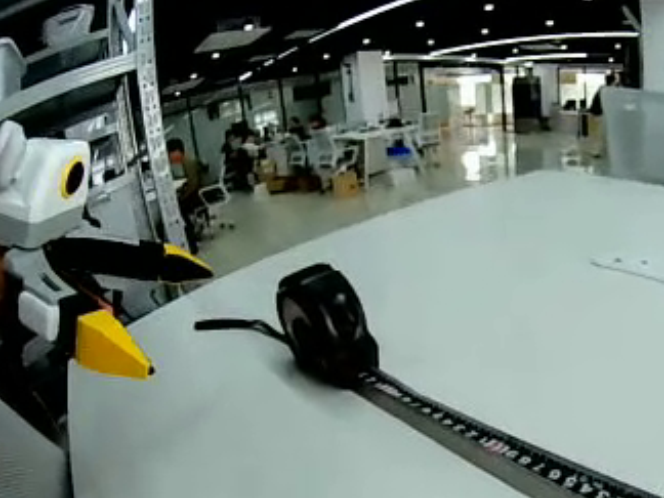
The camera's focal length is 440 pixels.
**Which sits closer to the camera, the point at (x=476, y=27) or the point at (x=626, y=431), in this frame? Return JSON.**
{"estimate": "point at (x=626, y=431)"}

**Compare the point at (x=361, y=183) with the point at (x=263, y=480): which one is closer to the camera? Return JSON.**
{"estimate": "point at (x=263, y=480)"}

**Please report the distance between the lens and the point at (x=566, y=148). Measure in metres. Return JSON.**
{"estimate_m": 4.58}

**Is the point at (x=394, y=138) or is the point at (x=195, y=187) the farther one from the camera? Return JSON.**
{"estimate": "point at (x=394, y=138)"}

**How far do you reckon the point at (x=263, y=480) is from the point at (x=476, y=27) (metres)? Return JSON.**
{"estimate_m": 6.26}

